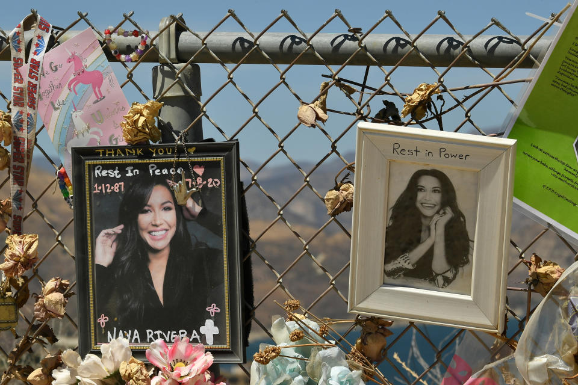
- measured depth of the printed ribbon located at [25, 108]: 127 centimetres
- the black and white portrait photo located at [430, 227] depth: 110 centimetres
- depth reading for the photo of smiling woman located at [156, 266]: 122 centimetres
- the pink unicorn card depth value: 125 centimetres
- depth of pixel [568, 171]: 109 centimetres
- true distance the pink unicorn card located at [80, 97] to the black and white portrait photo located at [430, 227]: 53 centimetres
- d(the beaded bracelet located at [126, 35], the photo of smiling woman located at [156, 266]): 33 centimetres
- the beaded bracelet located at [126, 35] distance from lens: 123 centimetres
